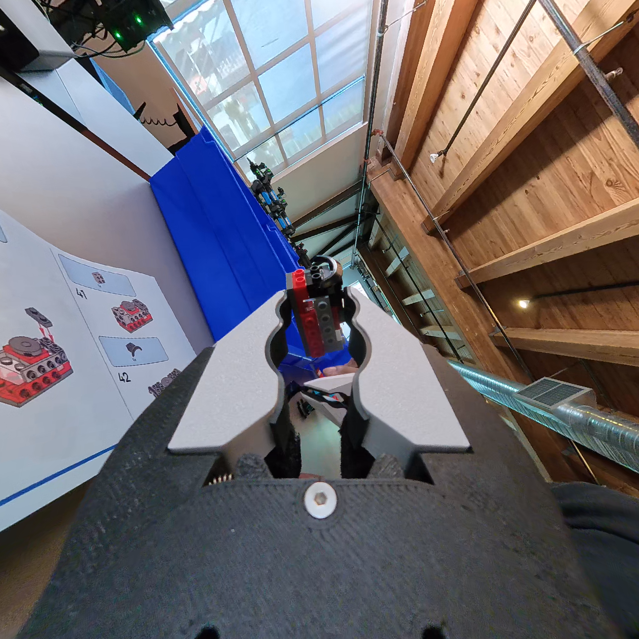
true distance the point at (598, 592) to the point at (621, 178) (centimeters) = 323.1
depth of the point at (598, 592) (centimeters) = 21.0
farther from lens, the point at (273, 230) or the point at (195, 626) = point at (273, 230)
